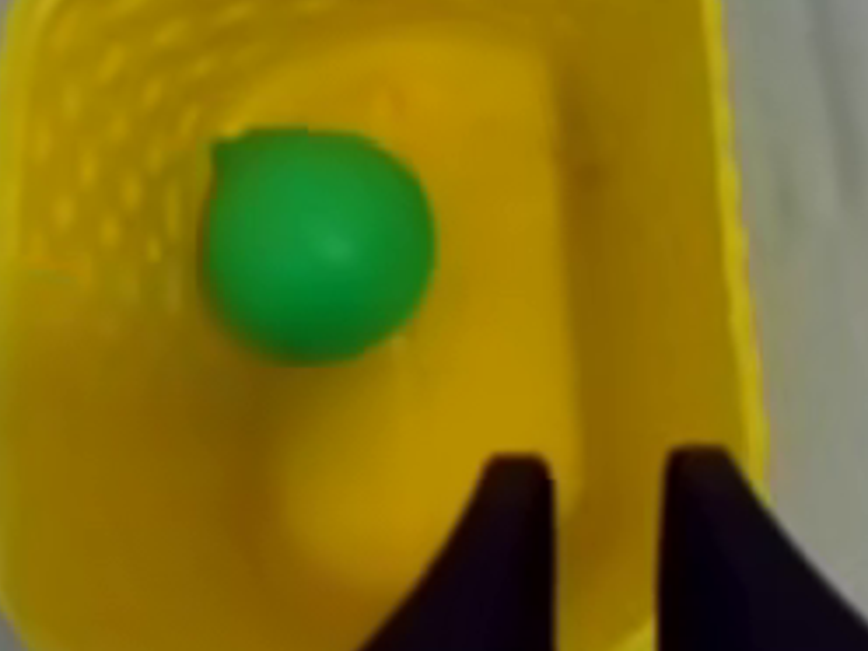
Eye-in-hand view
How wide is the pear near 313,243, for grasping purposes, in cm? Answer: 6.5 cm.
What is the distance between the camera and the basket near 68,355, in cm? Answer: 34.1 cm.
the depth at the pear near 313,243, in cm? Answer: 36.7 cm.
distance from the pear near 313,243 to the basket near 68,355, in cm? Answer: 7.4 cm.
